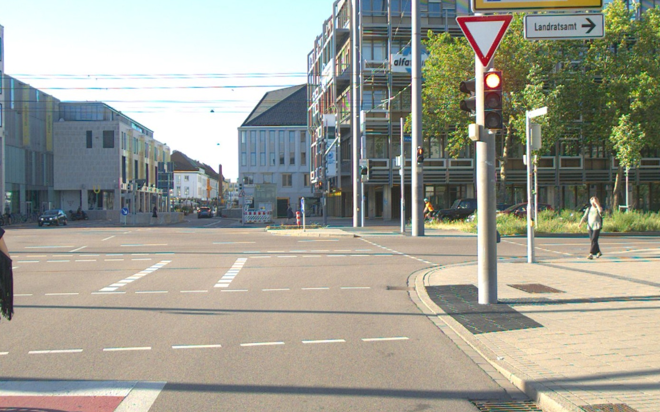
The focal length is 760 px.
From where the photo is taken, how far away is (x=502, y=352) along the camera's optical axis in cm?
788

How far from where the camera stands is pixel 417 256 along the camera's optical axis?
67.4 ft

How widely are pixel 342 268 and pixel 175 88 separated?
22011mm

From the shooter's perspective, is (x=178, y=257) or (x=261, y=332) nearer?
(x=261, y=332)

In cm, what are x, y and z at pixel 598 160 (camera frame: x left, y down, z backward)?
(-2431, -396, -6950)

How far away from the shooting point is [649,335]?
8.21 metres

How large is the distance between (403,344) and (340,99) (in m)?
66.1

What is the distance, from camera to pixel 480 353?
780 centimetres

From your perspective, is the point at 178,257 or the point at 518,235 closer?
the point at 178,257

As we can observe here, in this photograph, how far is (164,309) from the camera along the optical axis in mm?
10587

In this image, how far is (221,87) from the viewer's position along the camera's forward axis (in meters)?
36.8

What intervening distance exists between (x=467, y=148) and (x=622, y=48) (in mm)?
15486

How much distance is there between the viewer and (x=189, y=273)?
51.9 ft

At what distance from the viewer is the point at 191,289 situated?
13.0m

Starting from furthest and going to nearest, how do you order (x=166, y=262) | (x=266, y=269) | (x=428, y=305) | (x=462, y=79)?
(x=462, y=79) > (x=166, y=262) > (x=266, y=269) > (x=428, y=305)

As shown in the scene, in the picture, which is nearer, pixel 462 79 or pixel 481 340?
pixel 481 340

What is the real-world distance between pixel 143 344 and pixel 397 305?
421 centimetres

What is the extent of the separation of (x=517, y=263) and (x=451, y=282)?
4417mm

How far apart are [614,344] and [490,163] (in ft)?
202

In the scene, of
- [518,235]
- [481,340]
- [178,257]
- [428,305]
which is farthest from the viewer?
[518,235]

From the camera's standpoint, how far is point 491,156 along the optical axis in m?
67.1

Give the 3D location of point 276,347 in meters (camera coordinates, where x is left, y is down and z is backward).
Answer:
(0.55, 1.41, -7.97)

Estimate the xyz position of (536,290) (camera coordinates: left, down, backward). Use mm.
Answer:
(-3470, 1352, -12878)
